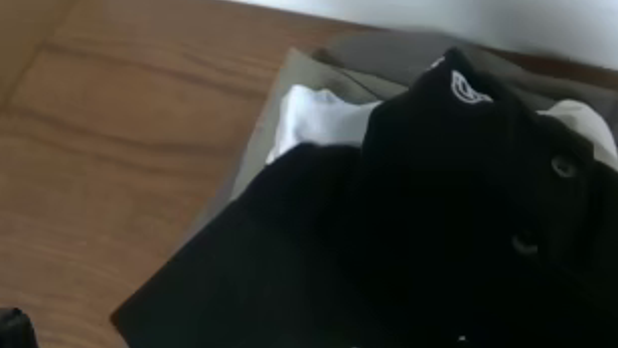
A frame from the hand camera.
The distance between the camera and the spot at column 196, row 119 comes out to forty-seven centimetres.
Between the spot at column 19, row 57 and the spot at column 564, row 274, the one closer to the camera is the spot at column 564, row 274.
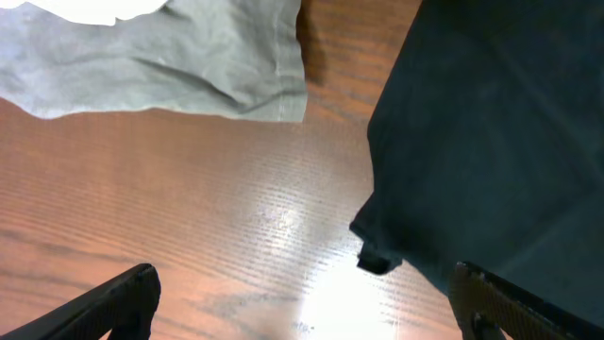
The distance between the camera and the spot at column 304, row 179 comes out to twenty-eight centimetres.
Between the spot at column 493, row 34 and the spot at column 193, row 325, the one closer to the camera is the spot at column 493, row 34.
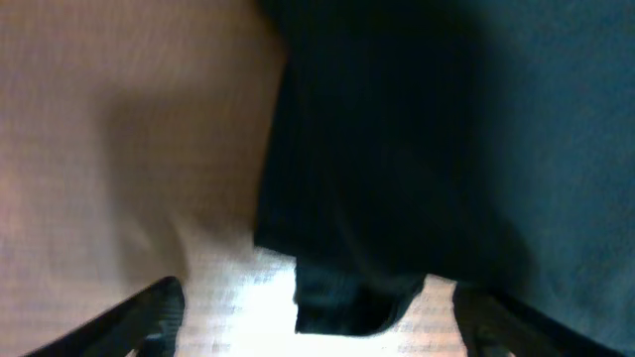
The distance between the camera and the spot at column 524, row 174 comes out to ten centimetres.
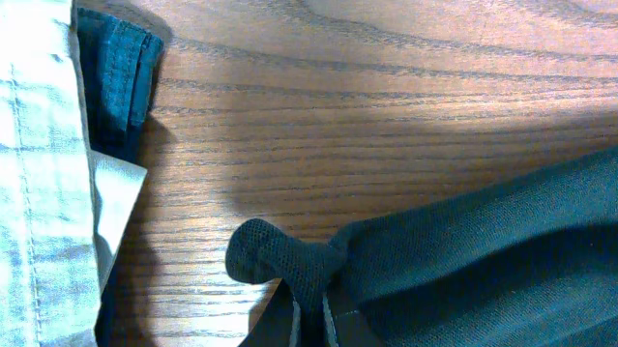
The distance between the camera and the spot at column 90, row 293 comes out to eleven centimetres.
